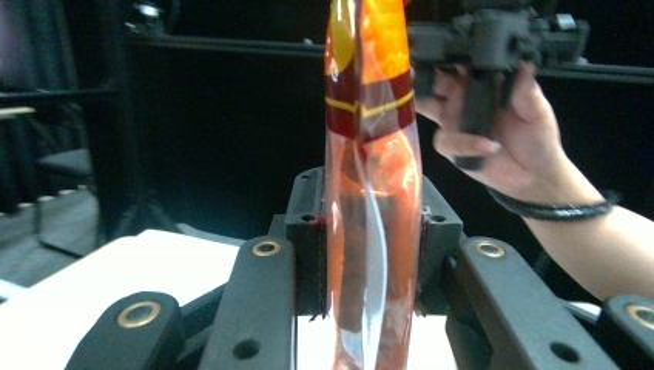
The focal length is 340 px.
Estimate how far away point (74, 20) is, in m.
1.153
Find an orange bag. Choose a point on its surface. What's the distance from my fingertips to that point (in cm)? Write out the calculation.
Where the fingertips would meet: pixel (355, 207), depth ≈ 11.4 cm
Orange bag: pixel (374, 171), depth ≈ 7.1 cm
Ahead = object depth − fingertip depth = 7.1 − 11.4 = -4.3 cm
Right of the fingertips ≈ 0.0 cm
Down from the fingertips ≈ -1.0 cm
Total distance = √(ahead² + right² + down²) = √((-4.3)² + 0.0² + (-1.0)²) = 4.4 cm
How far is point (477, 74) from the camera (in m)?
0.243
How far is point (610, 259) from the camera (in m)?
0.309
